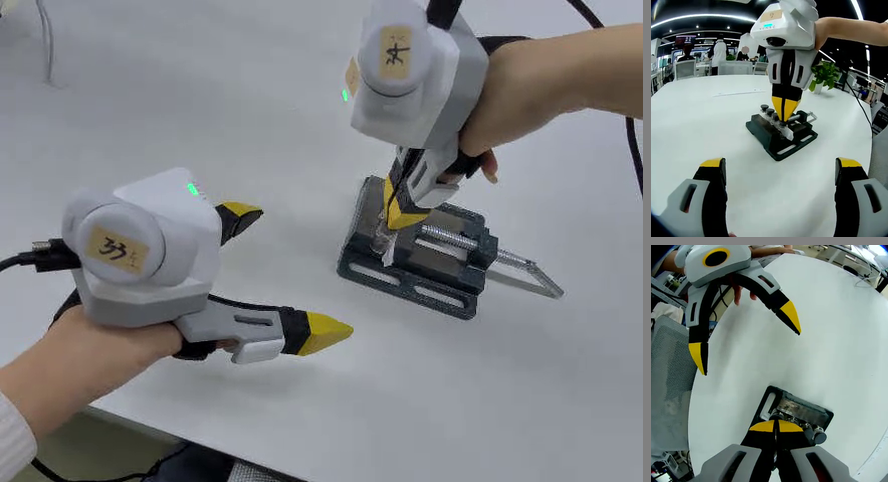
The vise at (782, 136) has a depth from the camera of 20.4 cm.
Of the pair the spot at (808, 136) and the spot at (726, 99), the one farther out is the spot at (726, 99).
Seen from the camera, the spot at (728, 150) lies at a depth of 19.1 cm.
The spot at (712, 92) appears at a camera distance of 47.4 cm.
